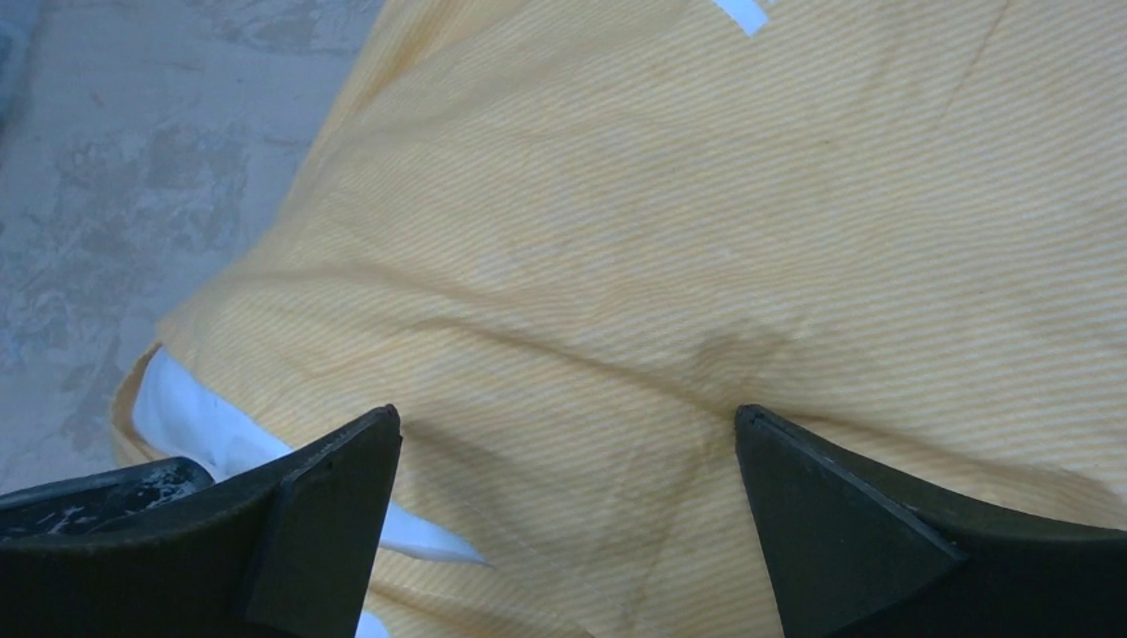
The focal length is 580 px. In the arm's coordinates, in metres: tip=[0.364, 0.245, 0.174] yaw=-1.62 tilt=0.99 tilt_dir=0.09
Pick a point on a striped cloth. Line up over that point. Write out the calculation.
Striped cloth: at (651, 213)
Where the gripper would land: (569, 429)
Offset right in the image ≈ 0.022 m
Offset up in the image ≈ 0.060 m
Image right, in the arm's axes = (cos(yaw), sin(yaw)) = (cos(-1.62), sin(-1.62)) = (-0.049, -0.999)
Image up, in the arm's axes = (-sin(yaw), cos(yaw)) = (0.999, -0.049)
Move = offset right × image right + offset up × image up = 0.022 × (-0.049, -0.999) + 0.060 × (0.999, -0.049) = (0.059, -0.025) m
New position = tip + move = (0.364, 0.245) + (0.059, -0.025) = (0.423, 0.220) m
Length of the move = √(0.059² + (-0.025)²) = 0.064 m
Lined up already (within 0.02 m)? 0.064 ≥ 0.02, so no
